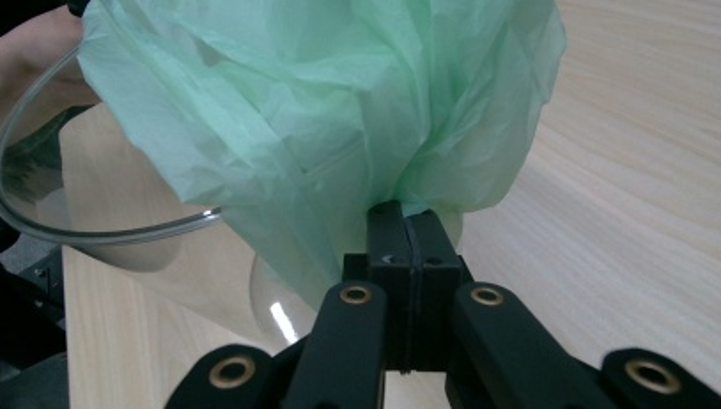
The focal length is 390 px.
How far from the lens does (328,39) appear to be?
3.68 inches

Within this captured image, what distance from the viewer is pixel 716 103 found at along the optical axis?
0.251m

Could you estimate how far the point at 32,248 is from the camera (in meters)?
1.408

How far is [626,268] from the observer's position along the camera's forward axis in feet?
0.670

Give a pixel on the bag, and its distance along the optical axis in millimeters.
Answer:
[321, 105], 88 millimeters

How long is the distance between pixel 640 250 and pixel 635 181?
0.049m

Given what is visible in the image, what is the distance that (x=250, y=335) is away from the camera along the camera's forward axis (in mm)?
237

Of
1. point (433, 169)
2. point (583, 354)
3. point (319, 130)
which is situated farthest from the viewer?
point (583, 354)

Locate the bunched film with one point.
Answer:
(408, 211)

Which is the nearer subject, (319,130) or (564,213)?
(319,130)

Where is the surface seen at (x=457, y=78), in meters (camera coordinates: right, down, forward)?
(0.024, -0.031, 0.094)

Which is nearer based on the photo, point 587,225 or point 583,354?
point 583,354

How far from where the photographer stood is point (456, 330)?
0.071 metres

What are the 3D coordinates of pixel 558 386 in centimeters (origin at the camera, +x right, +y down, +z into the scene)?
(2.6, 2.4, 5.0)

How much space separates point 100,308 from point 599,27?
1.504ft

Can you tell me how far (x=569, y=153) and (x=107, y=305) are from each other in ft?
1.137

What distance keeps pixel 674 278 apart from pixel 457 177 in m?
0.157

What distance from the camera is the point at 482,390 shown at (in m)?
0.066

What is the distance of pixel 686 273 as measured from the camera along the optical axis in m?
0.195
